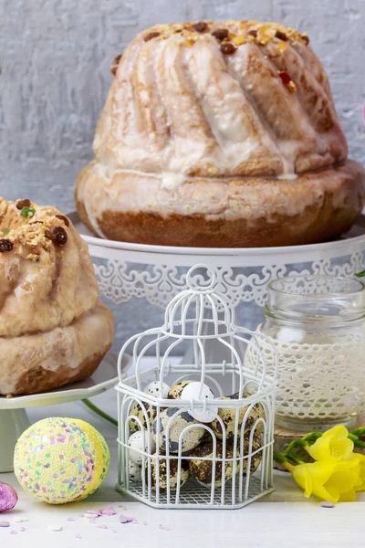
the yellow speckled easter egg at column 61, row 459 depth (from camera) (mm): 614
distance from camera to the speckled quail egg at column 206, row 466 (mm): 626
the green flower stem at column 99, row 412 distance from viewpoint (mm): 766
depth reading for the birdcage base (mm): 635
